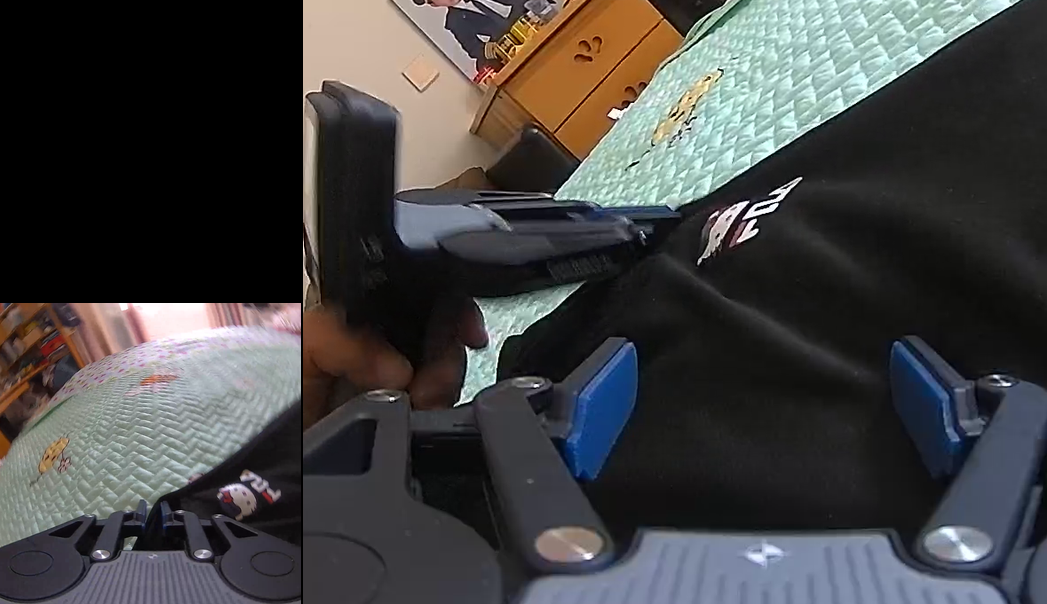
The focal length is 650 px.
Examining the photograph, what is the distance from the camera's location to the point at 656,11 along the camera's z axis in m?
1.50

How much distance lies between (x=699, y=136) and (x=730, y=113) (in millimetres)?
38

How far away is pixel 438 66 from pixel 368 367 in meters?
1.82

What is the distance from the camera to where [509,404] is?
0.09m

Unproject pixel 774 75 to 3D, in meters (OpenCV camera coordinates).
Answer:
(0.067, -0.153, 0.431)

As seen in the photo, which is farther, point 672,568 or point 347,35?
point 347,35

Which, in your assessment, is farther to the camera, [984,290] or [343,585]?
[984,290]

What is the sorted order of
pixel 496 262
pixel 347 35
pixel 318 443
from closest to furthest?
pixel 318 443
pixel 496 262
pixel 347 35

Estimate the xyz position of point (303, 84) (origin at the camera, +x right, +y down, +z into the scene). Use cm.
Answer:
(-111.1, -57.7, 165.7)

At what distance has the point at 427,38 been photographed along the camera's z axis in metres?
1.80

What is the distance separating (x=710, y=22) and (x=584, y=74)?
65.3cm

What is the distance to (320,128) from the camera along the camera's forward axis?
0.21 metres

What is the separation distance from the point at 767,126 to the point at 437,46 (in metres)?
1.76

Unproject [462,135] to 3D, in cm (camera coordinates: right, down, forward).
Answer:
(-64.1, -47.1, 186.7)

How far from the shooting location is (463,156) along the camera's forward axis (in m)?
1.87

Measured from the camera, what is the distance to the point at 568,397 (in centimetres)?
10.4

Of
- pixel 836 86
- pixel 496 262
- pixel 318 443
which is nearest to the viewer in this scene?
pixel 318 443

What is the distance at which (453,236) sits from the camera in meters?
0.25

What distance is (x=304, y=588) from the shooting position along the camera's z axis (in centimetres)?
5.2

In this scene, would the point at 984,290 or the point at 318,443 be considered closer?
the point at 318,443

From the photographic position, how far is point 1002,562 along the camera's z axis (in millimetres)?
56

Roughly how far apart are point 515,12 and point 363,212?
187.0 centimetres
